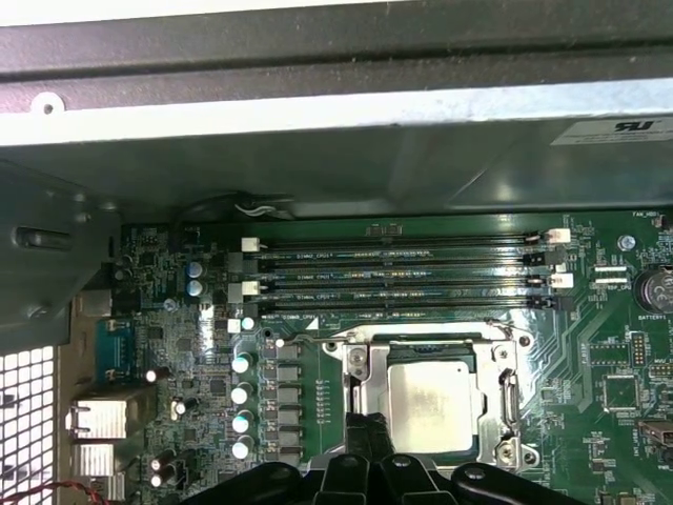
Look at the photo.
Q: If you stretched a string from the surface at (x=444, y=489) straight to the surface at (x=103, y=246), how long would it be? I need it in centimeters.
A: approx. 15.2 cm
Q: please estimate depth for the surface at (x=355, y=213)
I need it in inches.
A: approx. 7.8 in
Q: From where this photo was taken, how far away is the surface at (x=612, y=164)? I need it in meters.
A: approx. 0.130 m
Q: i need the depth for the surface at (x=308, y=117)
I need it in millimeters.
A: approx. 63 mm
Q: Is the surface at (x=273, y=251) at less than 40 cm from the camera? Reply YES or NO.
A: YES
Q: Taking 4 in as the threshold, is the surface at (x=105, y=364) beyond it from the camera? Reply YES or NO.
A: YES
